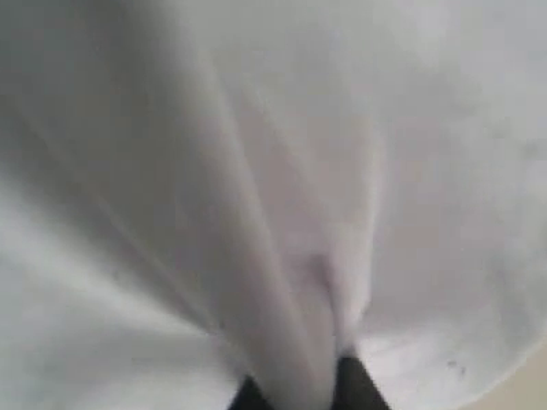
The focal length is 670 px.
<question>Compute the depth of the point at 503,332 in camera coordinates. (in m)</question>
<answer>Approximately 0.211 metres.</answer>
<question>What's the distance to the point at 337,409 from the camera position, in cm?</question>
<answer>Approximately 9.5 centimetres.</answer>
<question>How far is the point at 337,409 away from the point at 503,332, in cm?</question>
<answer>Approximately 13.3 centimetres.</answer>
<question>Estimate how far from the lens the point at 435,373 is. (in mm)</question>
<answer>Approximately 210 millimetres.</answer>
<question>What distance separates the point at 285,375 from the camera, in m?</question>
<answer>Approximately 0.107 metres.</answer>
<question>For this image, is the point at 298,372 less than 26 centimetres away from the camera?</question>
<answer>Yep.</answer>
